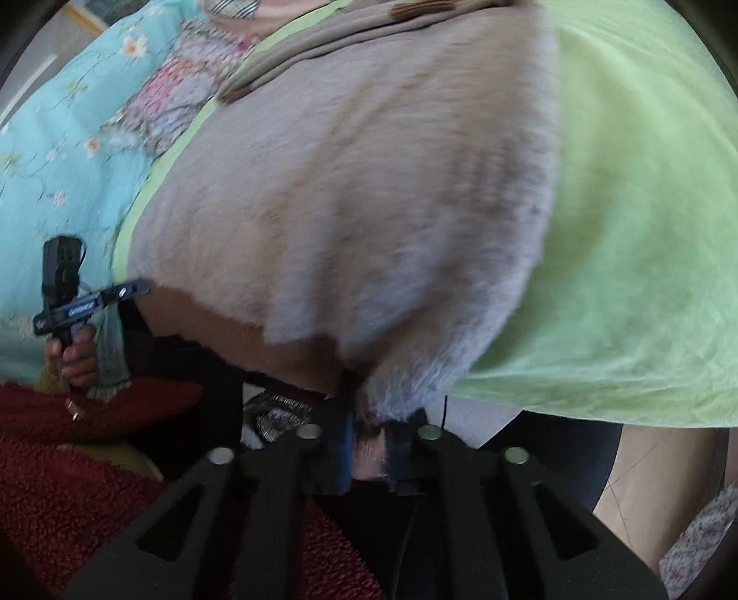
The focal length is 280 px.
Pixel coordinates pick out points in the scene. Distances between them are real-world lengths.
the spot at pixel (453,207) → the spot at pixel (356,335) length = 2.1 inches
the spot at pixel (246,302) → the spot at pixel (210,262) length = 1.8 inches
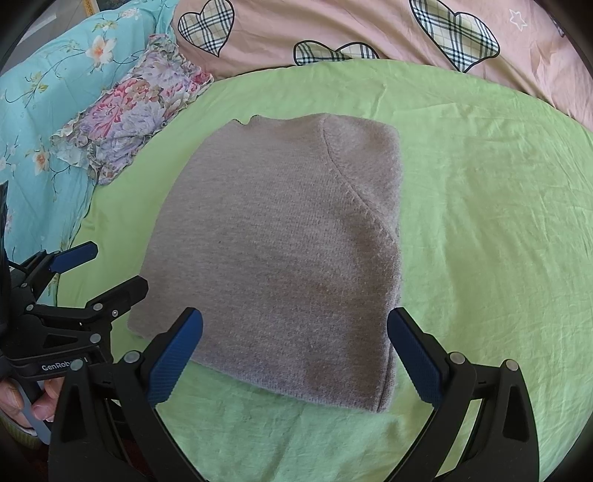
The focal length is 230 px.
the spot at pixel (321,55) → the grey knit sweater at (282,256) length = 20.0 inches
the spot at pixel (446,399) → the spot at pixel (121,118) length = 26.4 inches
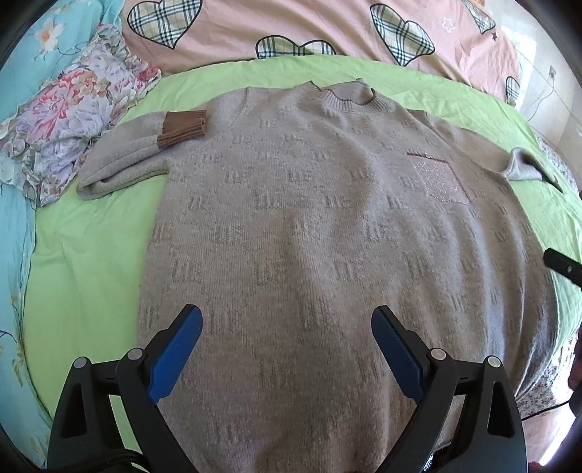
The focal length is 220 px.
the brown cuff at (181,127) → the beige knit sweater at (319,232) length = 9.2 inches
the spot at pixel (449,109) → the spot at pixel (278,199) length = 19.4 inches
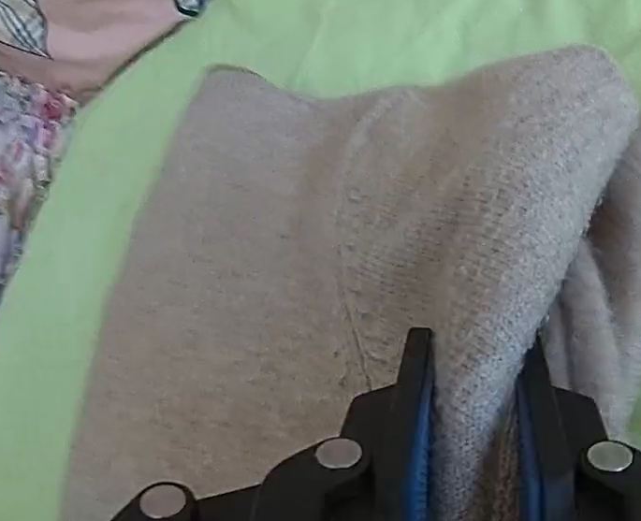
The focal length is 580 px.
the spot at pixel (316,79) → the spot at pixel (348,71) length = 1.0 inches
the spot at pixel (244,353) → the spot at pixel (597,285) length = 4.0 inches
